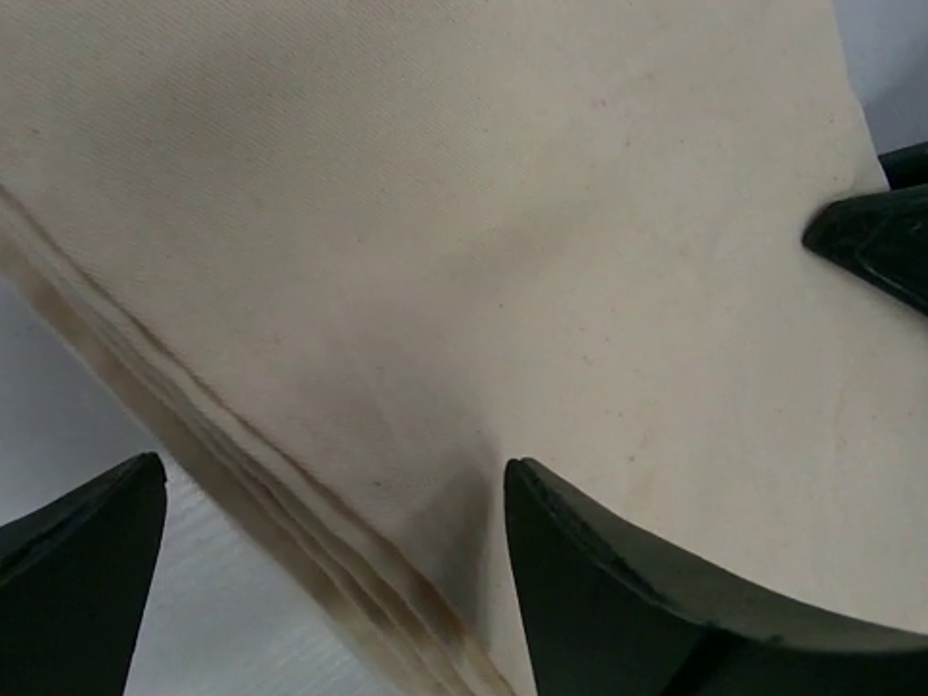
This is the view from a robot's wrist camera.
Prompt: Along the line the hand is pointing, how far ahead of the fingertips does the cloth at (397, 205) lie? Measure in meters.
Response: 0.065 meters more.

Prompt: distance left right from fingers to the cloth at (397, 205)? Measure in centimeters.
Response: My estimate is 1.2 centimeters right.

